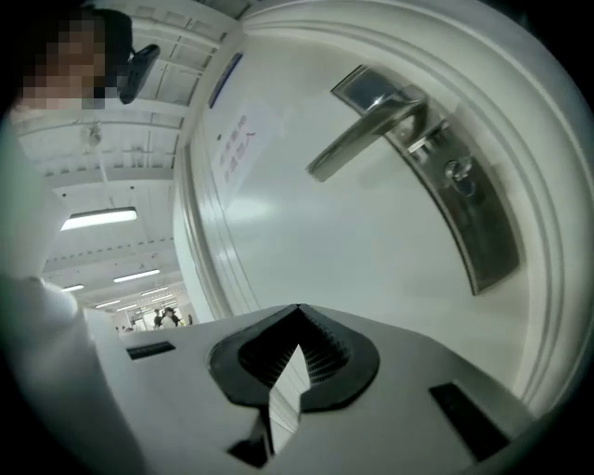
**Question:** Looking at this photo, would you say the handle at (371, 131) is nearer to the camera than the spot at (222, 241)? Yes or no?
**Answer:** yes

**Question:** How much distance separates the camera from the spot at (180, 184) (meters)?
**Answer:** around 0.710 m

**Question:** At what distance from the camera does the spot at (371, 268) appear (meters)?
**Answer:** around 0.171 m

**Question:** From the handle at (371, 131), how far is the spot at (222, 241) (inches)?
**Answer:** around 20.2 in

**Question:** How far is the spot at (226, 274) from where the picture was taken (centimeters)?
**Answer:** around 48.3 cm

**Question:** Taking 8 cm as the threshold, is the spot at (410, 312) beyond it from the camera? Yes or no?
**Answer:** yes

